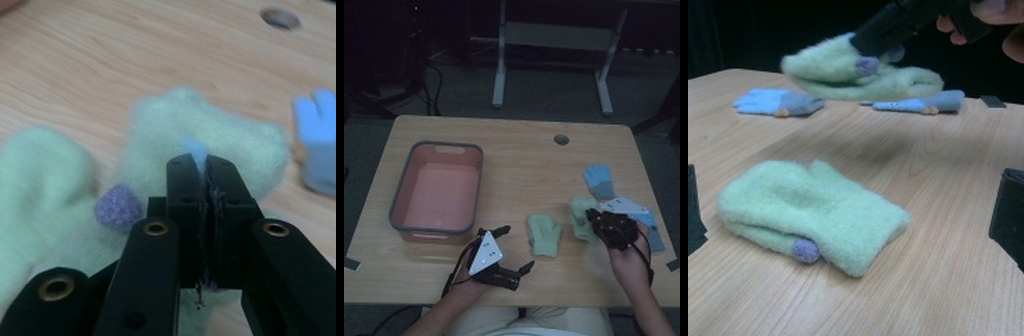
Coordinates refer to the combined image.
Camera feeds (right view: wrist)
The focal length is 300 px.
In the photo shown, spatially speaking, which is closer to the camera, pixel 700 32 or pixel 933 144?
pixel 933 144

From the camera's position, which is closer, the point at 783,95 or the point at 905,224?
the point at 905,224

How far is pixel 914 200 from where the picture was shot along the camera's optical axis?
0.758 feet

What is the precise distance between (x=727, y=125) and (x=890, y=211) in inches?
9.82

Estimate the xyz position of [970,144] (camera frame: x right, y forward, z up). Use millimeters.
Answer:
(112, 318, 23)

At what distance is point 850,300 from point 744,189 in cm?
9.5

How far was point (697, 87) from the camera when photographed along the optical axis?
0.50 metres

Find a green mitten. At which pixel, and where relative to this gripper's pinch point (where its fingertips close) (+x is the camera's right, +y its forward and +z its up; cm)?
[856,70], offset (0.5, 10.8, 7.8)

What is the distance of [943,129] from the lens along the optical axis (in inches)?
13.78

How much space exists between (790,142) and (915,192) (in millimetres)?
141

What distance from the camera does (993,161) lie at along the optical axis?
0.29m

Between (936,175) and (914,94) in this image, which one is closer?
(914,94)

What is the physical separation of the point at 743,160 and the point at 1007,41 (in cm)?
23.8

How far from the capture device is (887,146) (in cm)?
30.9

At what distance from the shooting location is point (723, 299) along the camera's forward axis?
5.84 inches

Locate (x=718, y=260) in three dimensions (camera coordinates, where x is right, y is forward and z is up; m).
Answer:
(-0.081, 0.169, -0.055)

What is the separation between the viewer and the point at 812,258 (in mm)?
166

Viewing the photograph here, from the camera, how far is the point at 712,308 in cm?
14.3
